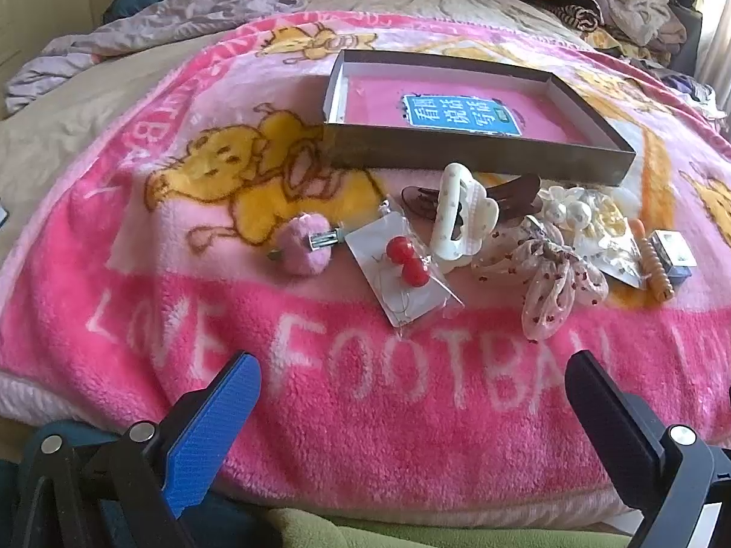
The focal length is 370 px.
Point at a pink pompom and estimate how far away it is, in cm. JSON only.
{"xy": [297, 259], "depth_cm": 21.3}
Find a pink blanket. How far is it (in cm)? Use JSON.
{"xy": [139, 273], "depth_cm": 21.9}
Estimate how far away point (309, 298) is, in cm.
22.2
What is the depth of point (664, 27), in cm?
129.4
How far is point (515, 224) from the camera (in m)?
0.283
